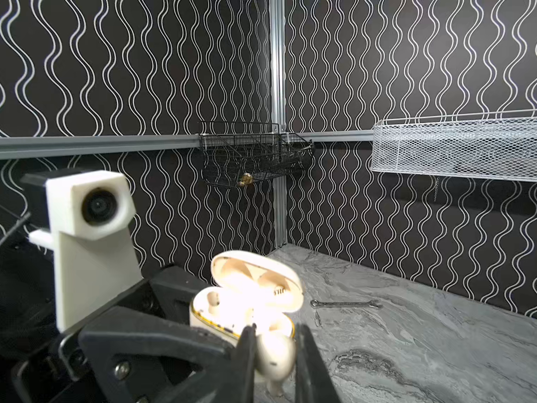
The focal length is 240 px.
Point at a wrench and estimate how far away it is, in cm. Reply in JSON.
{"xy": [372, 304], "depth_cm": 59.6}
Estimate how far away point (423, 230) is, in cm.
68.3
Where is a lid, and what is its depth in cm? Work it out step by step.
Position in the image: (248, 273)
Edge pixels: (211, 261), (303, 295)
Size in pixels = sqrt((303 - 211)^2 + (295 - 261)^2) = 98 px
Physical size ≈ 5.3 cm
Distance = focal length * physical size / size in pixels = 240 * 5.3 / 98 = 13.0 cm
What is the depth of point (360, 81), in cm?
70.9
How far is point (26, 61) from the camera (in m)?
0.374
